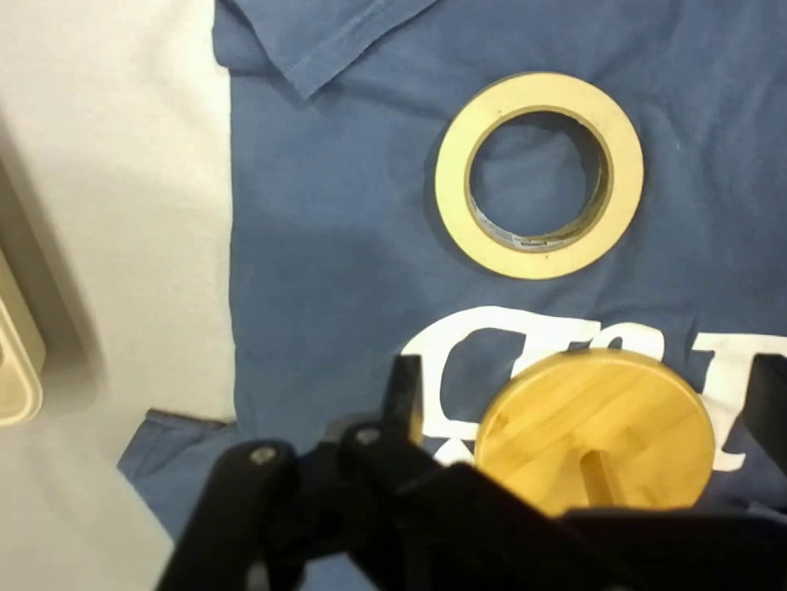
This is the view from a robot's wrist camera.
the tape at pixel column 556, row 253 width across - 12cm
